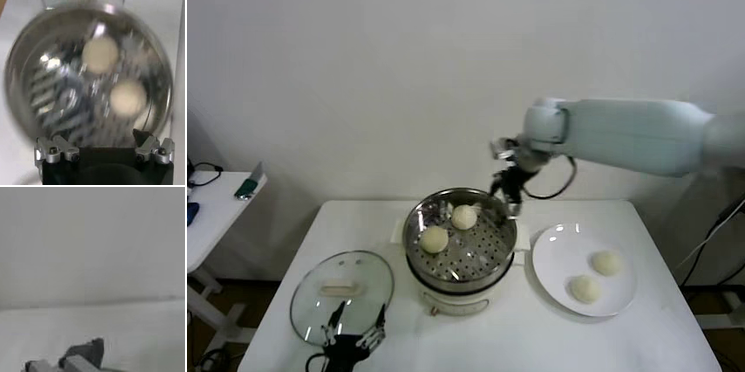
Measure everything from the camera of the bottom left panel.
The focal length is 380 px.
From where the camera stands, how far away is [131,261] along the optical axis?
2.258 ft

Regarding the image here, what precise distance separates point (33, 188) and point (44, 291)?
19.1 centimetres

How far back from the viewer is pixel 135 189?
25.32 inches

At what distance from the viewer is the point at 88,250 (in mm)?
695

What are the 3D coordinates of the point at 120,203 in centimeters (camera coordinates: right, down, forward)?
(5.0, -13.3, 65.6)

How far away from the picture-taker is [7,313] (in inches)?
28.78

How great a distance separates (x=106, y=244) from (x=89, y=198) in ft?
0.284

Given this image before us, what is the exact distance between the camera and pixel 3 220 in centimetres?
70.1

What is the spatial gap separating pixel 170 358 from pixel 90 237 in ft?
0.909

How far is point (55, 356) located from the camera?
0.555 meters

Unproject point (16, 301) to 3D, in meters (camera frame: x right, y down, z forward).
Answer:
(-0.139, 0.041, 0.751)

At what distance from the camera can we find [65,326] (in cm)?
64.7

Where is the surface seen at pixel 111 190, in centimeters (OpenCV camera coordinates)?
(3.4, -15.4, 65.1)

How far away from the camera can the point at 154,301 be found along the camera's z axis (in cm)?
69.9

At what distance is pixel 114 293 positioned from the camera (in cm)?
71.4

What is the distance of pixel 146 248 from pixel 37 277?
0.212m
